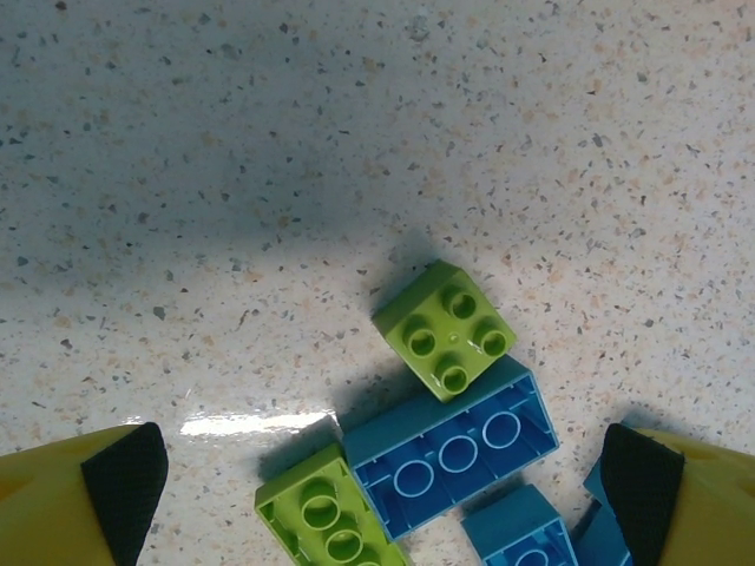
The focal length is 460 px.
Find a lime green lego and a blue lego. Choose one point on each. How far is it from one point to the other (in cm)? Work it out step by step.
Lime green lego: pixel (441, 324), depth ≈ 13.9 cm
Blue lego: pixel (428, 454), depth ≈ 14.5 cm
Difference across the image ≈ 4.2 cm
Depth difference = 14.5 − 13.9 = 0.6 cm
Distance = √(difference across the image² + depth difference²) = √(4.2² + 0.6²) = 4.2 cm
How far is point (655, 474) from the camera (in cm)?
7.7
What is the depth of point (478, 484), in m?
0.150
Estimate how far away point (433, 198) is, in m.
0.151
